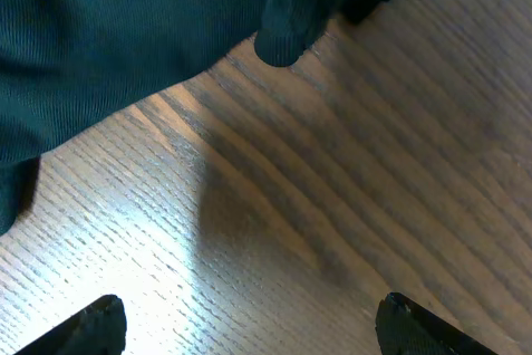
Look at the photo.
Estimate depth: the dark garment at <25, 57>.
12.0 centimeters
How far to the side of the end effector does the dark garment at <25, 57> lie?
left by 7.5 centimeters
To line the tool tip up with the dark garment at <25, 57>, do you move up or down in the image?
up
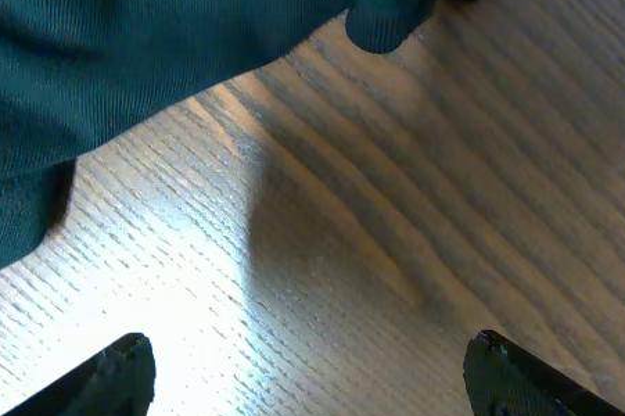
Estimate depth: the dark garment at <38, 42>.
12.0 centimeters
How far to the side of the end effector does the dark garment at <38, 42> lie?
left by 7.3 centimeters
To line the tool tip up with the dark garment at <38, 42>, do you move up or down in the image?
up
